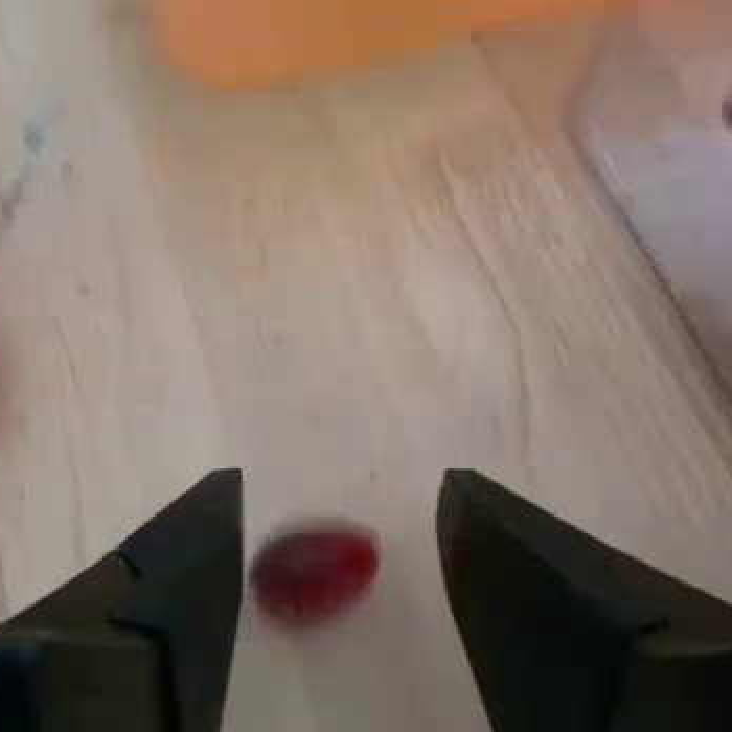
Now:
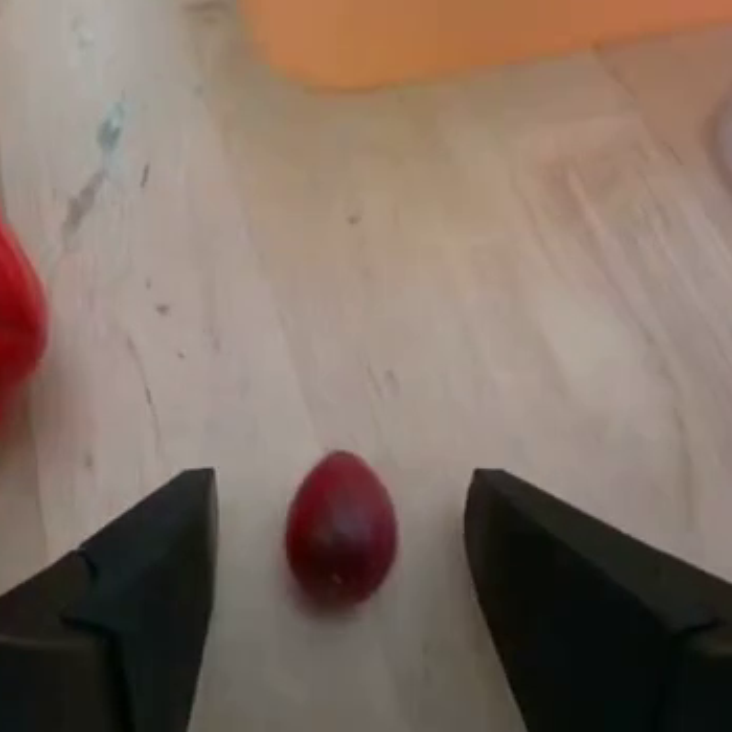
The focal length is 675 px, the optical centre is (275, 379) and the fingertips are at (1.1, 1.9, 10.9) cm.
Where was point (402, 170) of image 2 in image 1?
[295, 157]
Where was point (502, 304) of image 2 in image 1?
[378, 273]
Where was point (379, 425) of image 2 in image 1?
[268, 384]
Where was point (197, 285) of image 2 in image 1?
[113, 268]
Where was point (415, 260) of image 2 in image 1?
[304, 237]
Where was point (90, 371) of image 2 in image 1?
[21, 345]
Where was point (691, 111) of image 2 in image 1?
[553, 91]
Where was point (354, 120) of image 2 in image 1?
[254, 113]
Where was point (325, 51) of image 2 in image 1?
[224, 53]
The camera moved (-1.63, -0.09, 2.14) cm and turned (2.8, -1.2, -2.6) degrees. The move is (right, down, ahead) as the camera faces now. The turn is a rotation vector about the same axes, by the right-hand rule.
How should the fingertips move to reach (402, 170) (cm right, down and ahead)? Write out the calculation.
In image 1: (295, 157)
Lens distortion: small
Without the rotation = (295, 157) rotated by (-2.8, 1.2, 2.6) degrees = (318, 194)
Parallax in x = 318 − 402 = -84 px
Pixels from centre = 318 − 275 = 43 px
Depth = (focal length × move right − pixels from centre × move ahead) / parallax = (675 × (-1.63) − 43 × 2.14) / (-84) = (-1100.25 − 92.02) / (-84) = -1192.27 / (-84) = 14.2 cm
Right of the camera = (x − centre x) × depth / focal length = (402 − 275) × 14.2 / 675 = 2.7 cm
Down from the camera = (y − centre y) × depth / focal length = (170 − 379) × 14.2 / 675 = -4.4 cm
Offset = (right, down, depth) − fingertips = (2.7, -4.4, 14.2) − (1.1, 1.9, 10.9) = (1.6, -6.3, 3.3) cm
Is that point where the fingertips would close? no
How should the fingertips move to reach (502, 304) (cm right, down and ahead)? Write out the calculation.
In image 1: (378, 273)
Lens distortion: small
Without the rotation = (378, 273) rotated by (-2.8, 1.2, 2.6) degrees = (396, 311)
Parallax in x = 396 − 502 = -106 px
Pixels from centre = 396 − 275 = 121 px
Depth = (focal length × move right − pixels from centre × move ahead) / parallax = (675 × (-1.63) − 121 × 2.14) / (-106) = (-1100.25 − 258.94) / (-106) = -1359.19 / (-106) = 12.8 cm
Right of the camera = (x − centre x) × depth / focal length = (502 − 275) × 12.8 / 675 = 4.3 cm
Down from the camera = (y − centre y) × depth / focal length = (304 − 379) × 12.8 / 675 = -1.4 cm
Offset = (right, down, depth) − fingertips = (4.3, -1.4, 12.8) − (1.1, 1.9, 10.9) = (3.2, -3.3, 1.9) cm
Is that point where the fingertips would close? no
